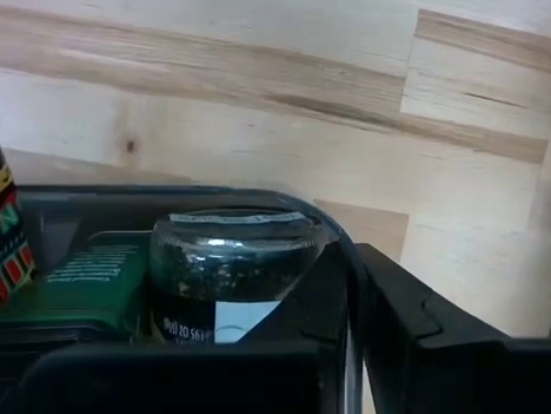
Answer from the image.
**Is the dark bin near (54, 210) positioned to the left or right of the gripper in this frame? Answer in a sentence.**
Relative to the end effector, the dark bin near (54, 210) falls on the left.

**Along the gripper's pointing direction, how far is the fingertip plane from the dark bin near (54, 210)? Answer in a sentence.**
Looking down the gripper's axis, the fingertips are behind the dark bin near (54, 210) by 50mm.

